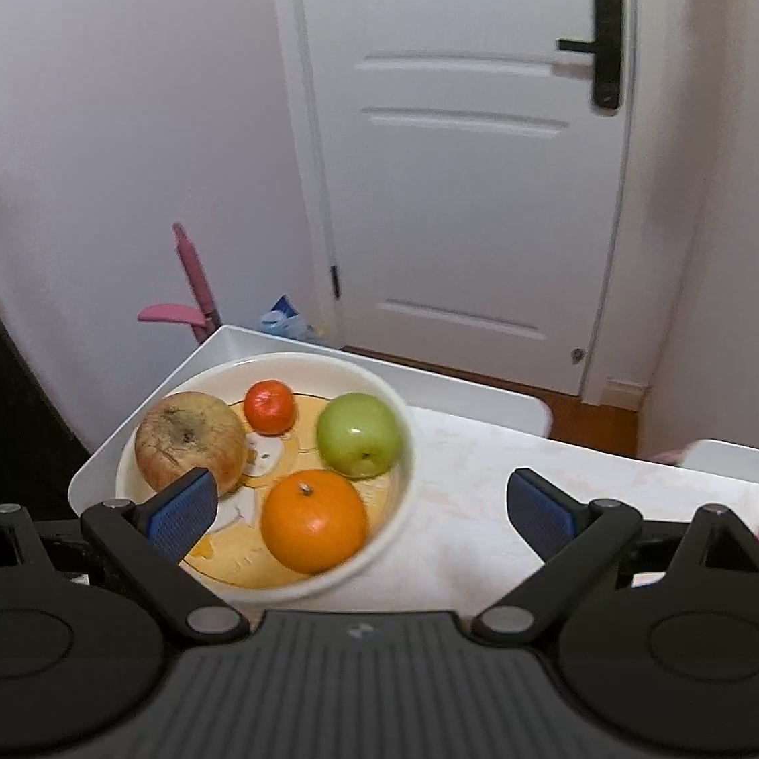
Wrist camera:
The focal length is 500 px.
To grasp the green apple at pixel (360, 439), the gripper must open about 0.05 m.
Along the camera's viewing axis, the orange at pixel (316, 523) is 0.25 m out.
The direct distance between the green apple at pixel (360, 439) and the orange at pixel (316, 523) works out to 0.07 m.
